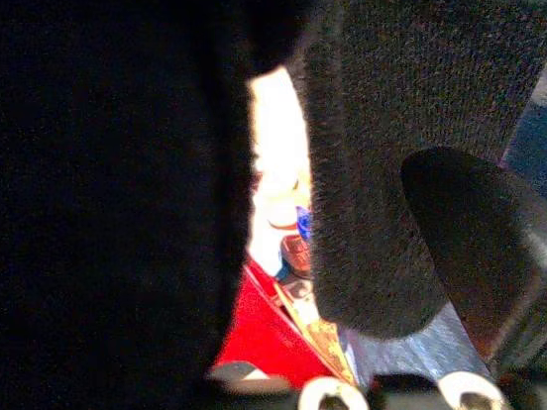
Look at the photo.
**What depth does the camera see pixel (519, 373) at?**
6.2cm

**Is pixel (383, 159) nearer than 4cm to the camera or not?**
No

**how far between pixel (478, 389) and pixel (375, 178)**
5.4cm

**Where along the depth axis is pixel (380, 233), counting from the camera?**
11.2cm

**Compute the depth difference, pixel (375, 178) minus pixel (478, 389).**
4.0cm

